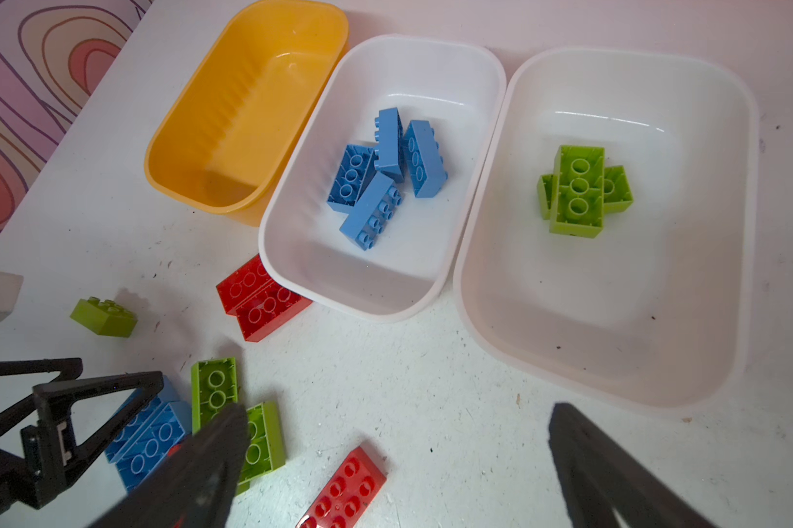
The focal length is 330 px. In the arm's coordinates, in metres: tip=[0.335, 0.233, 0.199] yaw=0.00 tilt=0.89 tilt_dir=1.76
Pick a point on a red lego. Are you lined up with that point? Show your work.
Red lego: pixel (349, 476)
Spot straight below the gripper: (444, 397)
Error right in the picture: about -0.070 m
Error up in the picture: about -0.048 m
Picture right, in the arm's axes = (cos(yaw), sin(yaw)) = (cos(0.00), sin(0.00)) = (1.000, 0.000)
Picture up, in the arm's axes = (-sin(yaw), cos(yaw)) = (0.000, 1.000)
Move = error right * picture right + error up * picture up = -0.070 * (1.000, 0.000) + (-0.048) * (0.000, 1.000) = (-0.070, -0.048) m
Target = tip + move = (0.335, 0.233) + (-0.070, -0.048) = (0.265, 0.185) m
Distance to move = sqrt((-0.070)^2 + (-0.048)^2) = 0.085 m
Lined up (within 0.02 m)? 0.085 >= 0.02, so no
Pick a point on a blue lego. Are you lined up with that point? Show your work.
Blue lego: pixel (369, 218)
Spot straight below the gripper: (444, 397)
Error right in the picture: about -0.054 m
Error up in the picture: about 0.137 m
Picture right, in the arm's axes = (cos(yaw), sin(yaw)) = (cos(0.00), sin(0.00)) = (1.000, 0.000)
Picture up, in the arm's axes = (-sin(yaw), cos(yaw)) = (0.000, 1.000)
Move = error right * picture right + error up * picture up = -0.054 * (1.000, 0.000) + 0.137 * (0.000, 1.000) = (-0.054, 0.137) m
Target = tip + move = (0.335, 0.233) + (-0.054, 0.137) = (0.281, 0.370) m
Distance to move = sqrt((-0.054)^2 + 0.137^2) = 0.147 m
Lined up (within 0.02 m)? 0.147 >= 0.02, so no
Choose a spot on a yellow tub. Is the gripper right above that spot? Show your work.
Yellow tub: pixel (229, 131)
Spot straight below the gripper: (444, 397)
Error right in the picture: about -0.246 m
Error up in the picture: about 0.283 m
Picture right, in the arm's axes = (cos(yaw), sin(yaw)) = (cos(0.00), sin(0.00)) = (1.000, 0.000)
Picture up, in the arm's axes = (-sin(yaw), cos(yaw)) = (0.000, 1.000)
Move = error right * picture right + error up * picture up = -0.246 * (1.000, 0.000) + 0.283 * (0.000, 1.000) = (-0.246, 0.283) m
Target = tip + move = (0.335, 0.233) + (-0.246, 0.283) = (0.089, 0.516) m
Distance to move = sqrt((-0.246)^2 + 0.283^2) = 0.375 m
Lined up (within 0.02 m)? 0.375 >= 0.02, so no
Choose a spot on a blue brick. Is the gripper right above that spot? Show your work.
Blue brick: pixel (388, 163)
Spot straight below the gripper: (444, 397)
Error right in the picture: about -0.036 m
Error up in the picture: about 0.187 m
Picture right, in the arm's axes = (cos(yaw), sin(yaw)) = (cos(0.00), sin(0.00)) = (1.000, 0.000)
Picture up, in the arm's axes = (-sin(yaw), cos(yaw)) = (0.000, 1.000)
Move = error right * picture right + error up * picture up = -0.036 * (1.000, 0.000) + 0.187 * (0.000, 1.000) = (-0.036, 0.187) m
Target = tip + move = (0.335, 0.233) + (-0.036, 0.187) = (0.299, 0.420) m
Distance to move = sqrt((-0.036)^2 + 0.187^2) = 0.190 m
Lined up (within 0.02 m)? 0.190 >= 0.02, so no
